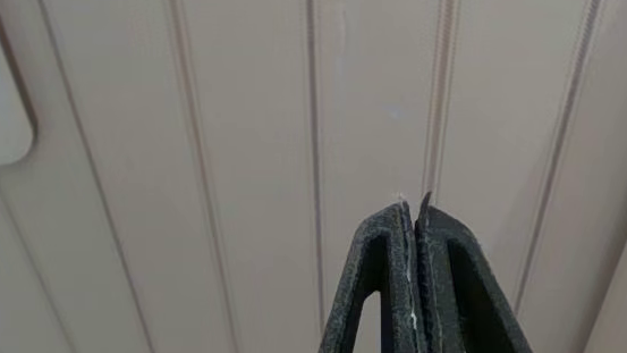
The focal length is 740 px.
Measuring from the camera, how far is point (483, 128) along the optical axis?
0.682 meters

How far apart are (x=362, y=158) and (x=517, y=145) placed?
146mm

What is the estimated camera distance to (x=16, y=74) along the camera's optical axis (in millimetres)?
690

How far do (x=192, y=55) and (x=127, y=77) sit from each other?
0.218 feet

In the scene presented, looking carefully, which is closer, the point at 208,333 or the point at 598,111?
the point at 598,111

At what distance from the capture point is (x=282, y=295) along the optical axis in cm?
85.8

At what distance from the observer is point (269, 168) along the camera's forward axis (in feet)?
2.420

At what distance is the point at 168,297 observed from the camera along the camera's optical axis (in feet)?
2.887

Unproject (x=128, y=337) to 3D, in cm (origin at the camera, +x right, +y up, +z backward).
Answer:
(-23.4, -20.5, -93.6)

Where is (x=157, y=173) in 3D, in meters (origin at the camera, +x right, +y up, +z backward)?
(-0.156, 0.002, -0.756)

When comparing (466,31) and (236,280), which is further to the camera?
(236,280)

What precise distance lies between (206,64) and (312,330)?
1.259 ft

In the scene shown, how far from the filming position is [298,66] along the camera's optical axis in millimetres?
660

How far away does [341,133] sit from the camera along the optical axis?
702 mm

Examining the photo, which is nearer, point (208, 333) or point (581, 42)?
point (581, 42)

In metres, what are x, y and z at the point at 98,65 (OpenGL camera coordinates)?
(-0.190, 0.097, -0.680)

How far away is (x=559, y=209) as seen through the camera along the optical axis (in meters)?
0.732

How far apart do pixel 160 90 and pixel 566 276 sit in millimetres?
465

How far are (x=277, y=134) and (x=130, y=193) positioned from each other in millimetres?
176

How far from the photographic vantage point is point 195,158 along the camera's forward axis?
2.421 ft

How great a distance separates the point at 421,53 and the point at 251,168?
8.13 inches
